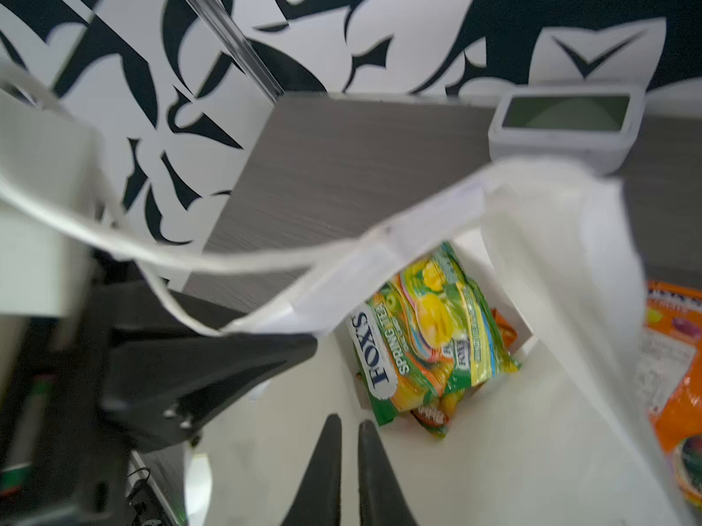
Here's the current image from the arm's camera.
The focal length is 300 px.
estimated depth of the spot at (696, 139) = 11.9 inches
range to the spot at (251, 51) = 24.4 inches
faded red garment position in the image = no faded red garment visible
